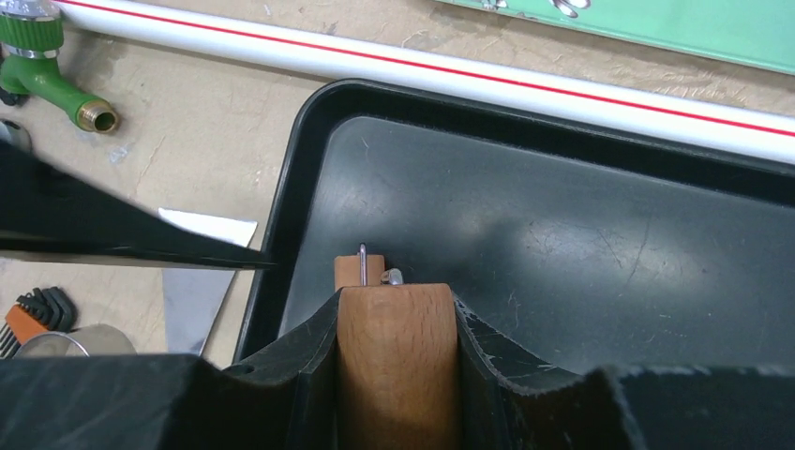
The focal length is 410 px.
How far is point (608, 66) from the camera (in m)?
0.24
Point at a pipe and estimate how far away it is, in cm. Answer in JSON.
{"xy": [743, 131], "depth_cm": 20.0}
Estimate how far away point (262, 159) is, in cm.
28.5
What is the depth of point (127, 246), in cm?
10.4
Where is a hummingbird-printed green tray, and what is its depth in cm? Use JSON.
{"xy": [738, 32], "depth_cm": 22.0}
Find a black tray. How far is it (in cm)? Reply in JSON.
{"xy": [606, 236], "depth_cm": 23.5}
